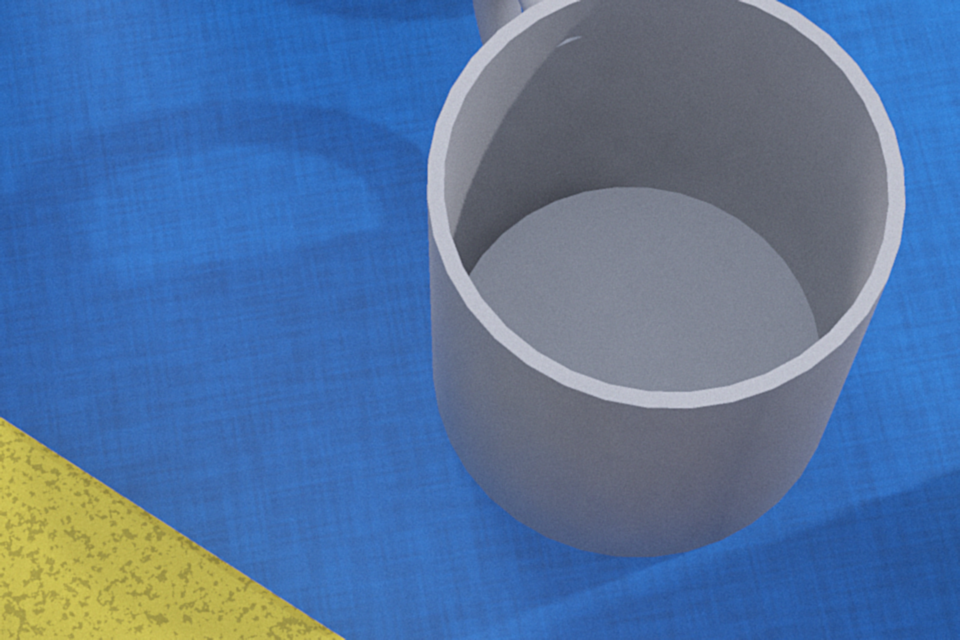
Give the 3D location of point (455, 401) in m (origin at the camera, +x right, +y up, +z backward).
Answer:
(-0.005, -0.017, -0.507)

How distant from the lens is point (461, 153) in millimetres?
481

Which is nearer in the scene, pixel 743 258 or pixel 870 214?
pixel 870 214

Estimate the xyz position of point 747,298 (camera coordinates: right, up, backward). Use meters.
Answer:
(0.059, 0.005, -0.547)

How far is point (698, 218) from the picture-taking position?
21.80 inches

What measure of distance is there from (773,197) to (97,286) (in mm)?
150

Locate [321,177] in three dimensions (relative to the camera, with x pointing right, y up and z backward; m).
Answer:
(-0.036, 0.032, -0.561)

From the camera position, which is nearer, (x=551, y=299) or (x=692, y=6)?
(x=692, y=6)

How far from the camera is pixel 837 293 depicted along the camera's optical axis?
1.696ft

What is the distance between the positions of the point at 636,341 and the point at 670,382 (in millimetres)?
12

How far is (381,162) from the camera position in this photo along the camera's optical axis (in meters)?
0.563

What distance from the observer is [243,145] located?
0.564 m

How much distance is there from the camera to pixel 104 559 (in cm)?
48.8

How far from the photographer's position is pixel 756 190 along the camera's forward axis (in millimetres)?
535

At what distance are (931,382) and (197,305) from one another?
162 mm

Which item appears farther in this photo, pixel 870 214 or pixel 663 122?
pixel 663 122

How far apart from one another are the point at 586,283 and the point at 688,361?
1.12 inches

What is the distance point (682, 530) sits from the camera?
20.22 inches

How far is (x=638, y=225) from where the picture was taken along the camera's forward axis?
0.553 m

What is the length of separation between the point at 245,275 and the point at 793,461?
13.0cm

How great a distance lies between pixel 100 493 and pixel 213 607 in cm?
3.3
